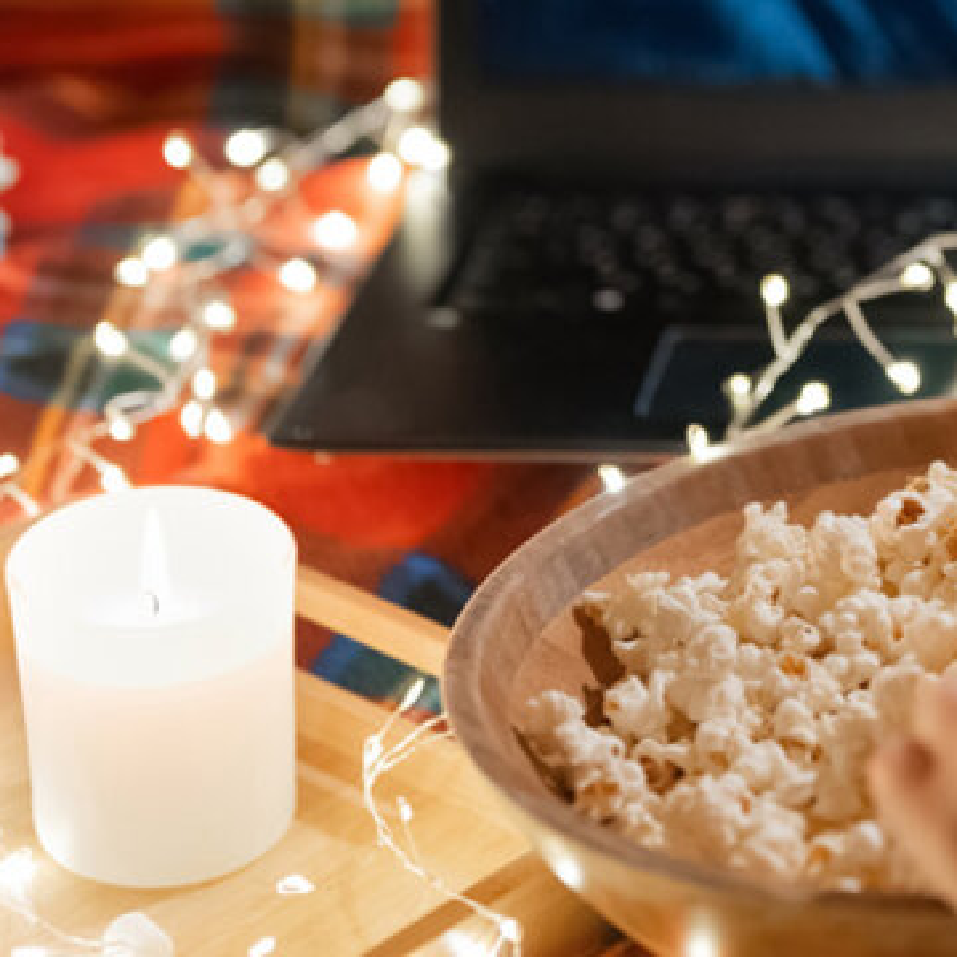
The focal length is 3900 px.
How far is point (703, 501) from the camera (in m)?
0.95
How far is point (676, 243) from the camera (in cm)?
129.0
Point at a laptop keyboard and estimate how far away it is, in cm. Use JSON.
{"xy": [838, 251], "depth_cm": 127.6}
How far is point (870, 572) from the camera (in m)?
0.92
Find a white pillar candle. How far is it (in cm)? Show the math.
Position in the image: (158, 681)
Edges: (152, 490), (163, 886)
Apparent span = sqrt((163 - 152)^2 + (886 - 490)^2) = 396 px
True span: about 9.2 cm
Distance = focal length * true span / apparent span = 3900 * 9.2 / 396 = 90.6 cm
